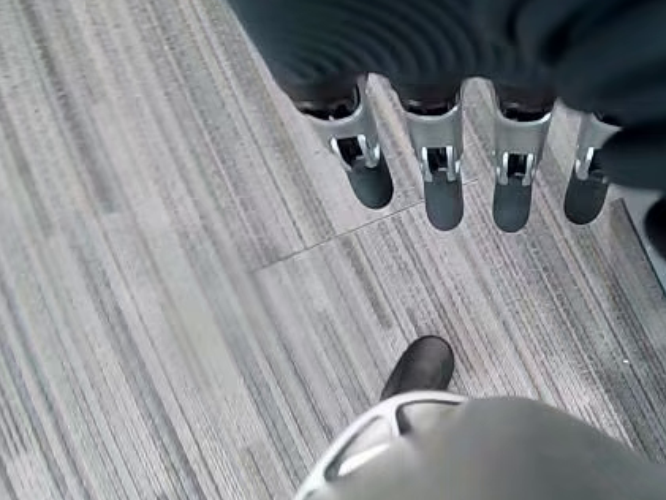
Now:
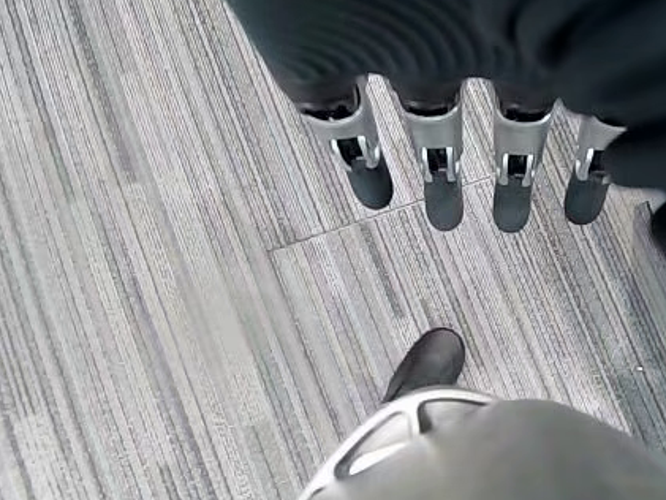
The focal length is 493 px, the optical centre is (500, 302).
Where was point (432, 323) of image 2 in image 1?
[419, 332]
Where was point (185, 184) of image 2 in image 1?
[163, 210]
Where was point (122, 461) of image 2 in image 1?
[119, 493]
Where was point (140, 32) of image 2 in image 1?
[109, 61]
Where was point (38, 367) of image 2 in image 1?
[27, 404]
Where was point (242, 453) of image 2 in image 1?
[239, 475]
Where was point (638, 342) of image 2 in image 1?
[622, 336]
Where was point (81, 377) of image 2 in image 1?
[71, 411]
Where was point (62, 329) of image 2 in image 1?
[48, 365]
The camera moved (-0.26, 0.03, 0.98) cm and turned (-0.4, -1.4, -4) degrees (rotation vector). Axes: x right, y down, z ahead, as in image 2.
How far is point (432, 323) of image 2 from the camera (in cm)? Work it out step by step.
Same point in image 1: (419, 332)
Lens distortion: small
Corrected for the turn = (419, 332) rotated by (0.4, 1.4, 4) degrees = (430, 323)
Shift in x = 430 − 432 = -2 px, too small to triangulate
Estimated depth ≈ 62.9 cm
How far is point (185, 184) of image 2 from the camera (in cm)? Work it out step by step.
Same point in image 1: (163, 210)
Lens distortion: small
Corrected for the turn = (163, 210) rotated by (0.4, 1.4, 4) degrees = (187, 185)
Shift in x = 187 − 185 = 2 px, too small to triangulate
Estimated depth ≈ 61.3 cm
